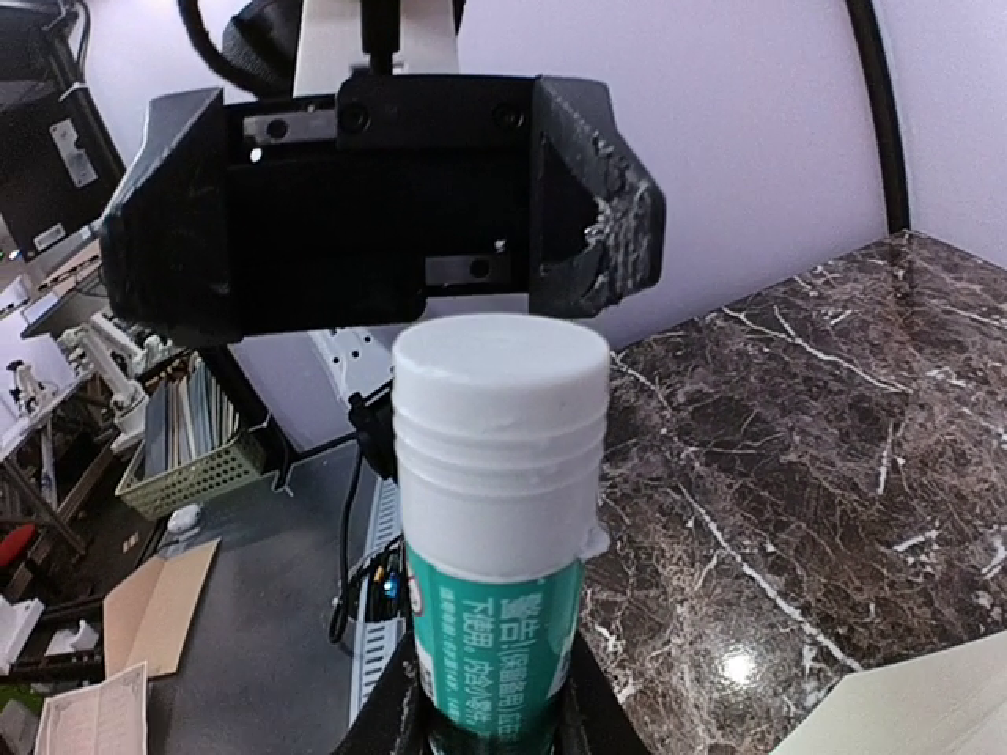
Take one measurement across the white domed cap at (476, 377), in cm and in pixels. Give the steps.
Real span ~ 2.2 cm
Opposite edges: (395, 377), (608, 377)
Span in pixels = 608 - 395 = 213 px
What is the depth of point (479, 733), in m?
0.067
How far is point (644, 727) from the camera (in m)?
0.279
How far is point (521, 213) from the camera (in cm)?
15.6
